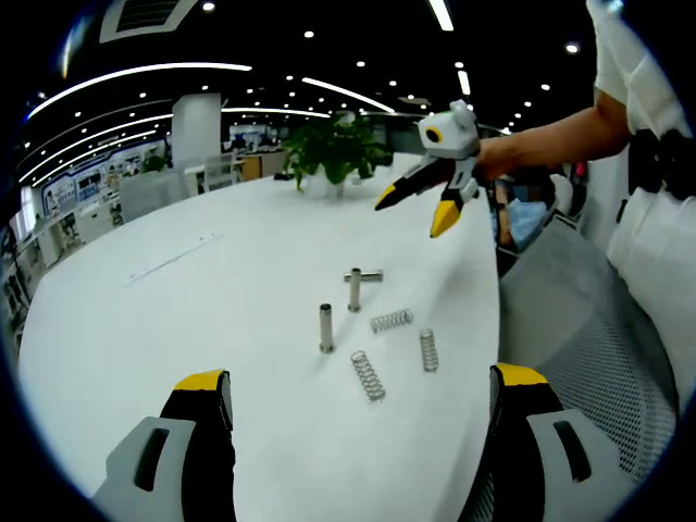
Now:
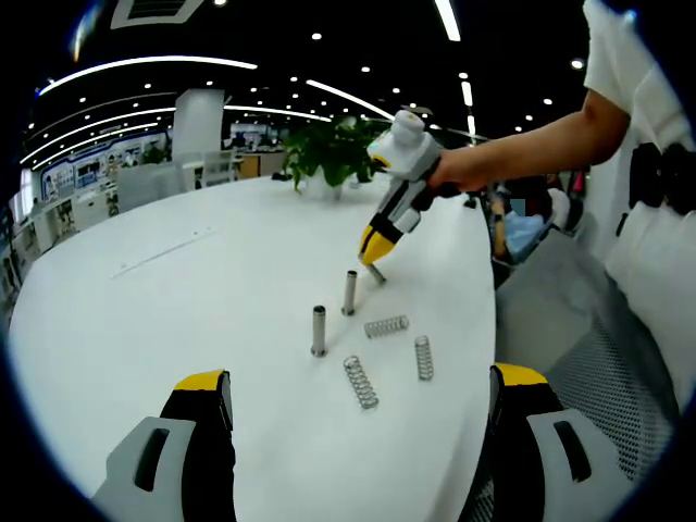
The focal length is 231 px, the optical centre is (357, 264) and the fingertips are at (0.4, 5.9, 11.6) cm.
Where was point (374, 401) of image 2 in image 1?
[381, 393]
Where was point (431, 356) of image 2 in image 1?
[435, 348]
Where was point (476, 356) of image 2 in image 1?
[481, 346]
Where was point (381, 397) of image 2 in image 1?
[387, 389]
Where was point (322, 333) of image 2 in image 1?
[329, 330]
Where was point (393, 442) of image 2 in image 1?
[399, 433]
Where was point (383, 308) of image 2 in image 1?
[387, 303]
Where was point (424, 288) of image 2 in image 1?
[427, 282]
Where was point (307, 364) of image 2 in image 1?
[314, 361]
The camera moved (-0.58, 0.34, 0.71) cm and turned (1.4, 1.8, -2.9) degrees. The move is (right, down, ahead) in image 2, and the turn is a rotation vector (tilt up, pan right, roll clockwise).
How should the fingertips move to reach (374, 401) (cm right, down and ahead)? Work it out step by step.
In image 1: (381, 393)
Lens distortion: too large to triangulate
Depth ≈ 18.2 cm
Right of the camera ≈ 1.6 cm
Down from the camera ≈ 12.3 cm
Offset = (right, down, depth) - fingertips = (1.6, 12.3, 18.2) - (0.4, 5.9, 11.6) = (1.2, 6.4, 6.6) cm
Would closing now pinch that exact spot? no
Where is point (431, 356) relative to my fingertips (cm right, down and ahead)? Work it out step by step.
In image 1: (435, 348)
Lens distortion: small
With the camera's turn undone = (435, 348) rotated by (-1.4, -1.8, 2.9) degrees = (423, 357)
Disparity in x = 423 - 431 = -8 px, too small to triangulate
Depth ≈ 22.9 cm
Right of the camera ≈ 8.1 cm
Down from the camera ≈ 10.0 cm
Offset = (right, down, depth) - fingertips = (8.1, 10.0, 22.9) - (0.4, 5.9, 11.6) = (7.7, 4.1, 11.3) cm
Would closing now pinch that exact spot? no
